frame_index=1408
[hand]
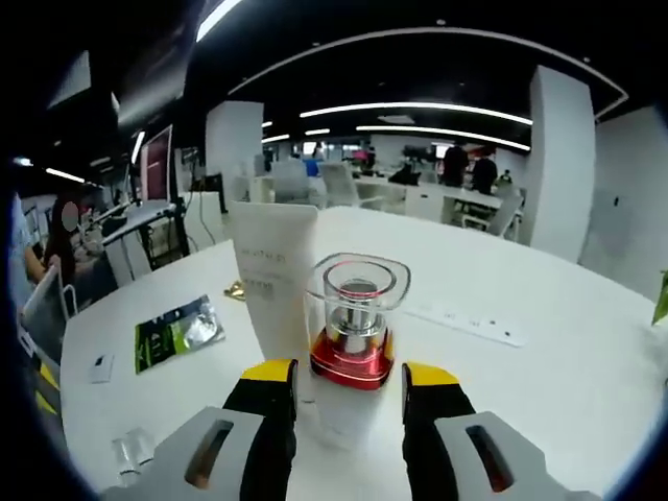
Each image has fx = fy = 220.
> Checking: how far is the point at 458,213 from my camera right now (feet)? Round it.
7 feet
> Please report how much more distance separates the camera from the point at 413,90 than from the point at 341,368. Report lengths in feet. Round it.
10 feet
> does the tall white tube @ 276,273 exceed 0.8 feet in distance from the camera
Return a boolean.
false
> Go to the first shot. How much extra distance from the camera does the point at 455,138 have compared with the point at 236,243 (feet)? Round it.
12 feet
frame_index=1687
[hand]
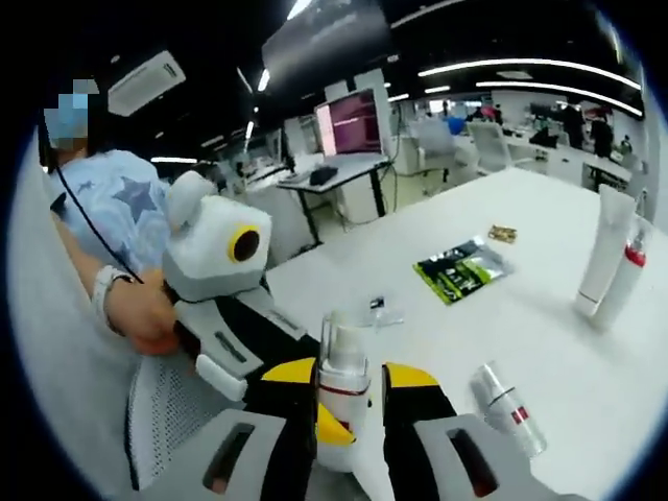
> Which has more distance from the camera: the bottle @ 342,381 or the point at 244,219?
the point at 244,219
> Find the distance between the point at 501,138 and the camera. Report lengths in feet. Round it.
4 feet
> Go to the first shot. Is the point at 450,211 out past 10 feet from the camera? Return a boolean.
false
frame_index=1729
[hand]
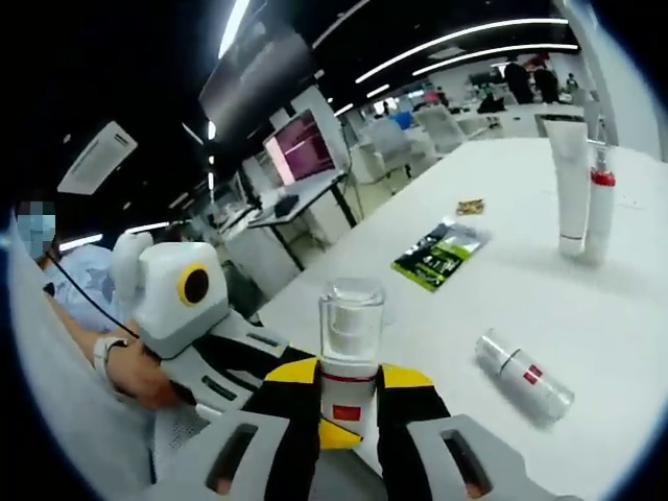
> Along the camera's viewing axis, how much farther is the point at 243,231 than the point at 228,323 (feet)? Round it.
5 feet
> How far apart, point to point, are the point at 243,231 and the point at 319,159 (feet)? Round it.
4 feet
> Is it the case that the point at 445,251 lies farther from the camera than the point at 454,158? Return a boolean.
false
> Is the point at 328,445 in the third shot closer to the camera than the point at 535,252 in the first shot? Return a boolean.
true
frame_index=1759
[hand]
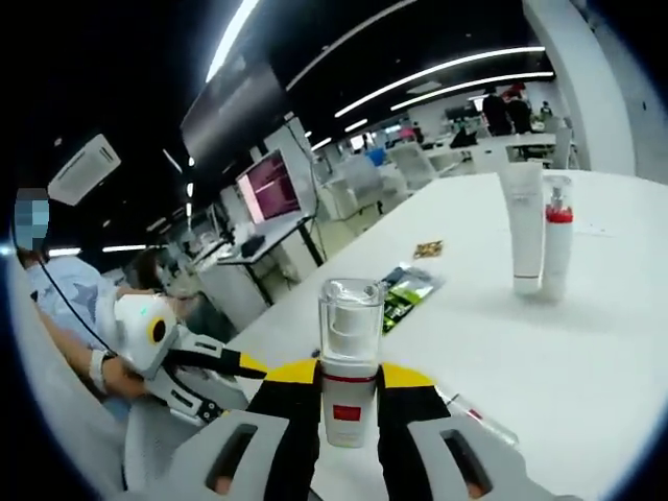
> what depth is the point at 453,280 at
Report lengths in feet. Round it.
1 foot
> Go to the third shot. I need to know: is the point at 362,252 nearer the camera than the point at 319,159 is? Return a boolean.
true
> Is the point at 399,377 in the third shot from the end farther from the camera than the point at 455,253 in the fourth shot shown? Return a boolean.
false
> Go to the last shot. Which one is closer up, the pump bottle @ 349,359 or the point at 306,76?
the pump bottle @ 349,359
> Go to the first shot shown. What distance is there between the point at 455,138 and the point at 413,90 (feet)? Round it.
5 feet
